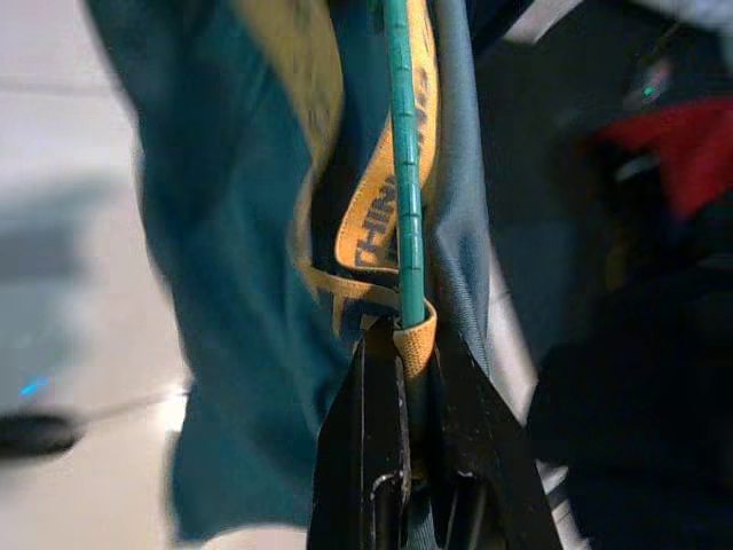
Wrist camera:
The point at (323, 369) lies at roughly 0.12 m from the camera.
The distance from the camera to the point at (488, 390) comes out to 0.08 m.
The camera depth at the point at (436, 232) is 0.11 m.
For the point at (447, 295) versus the point at (338, 426), closer to the camera is the point at (338, 426).
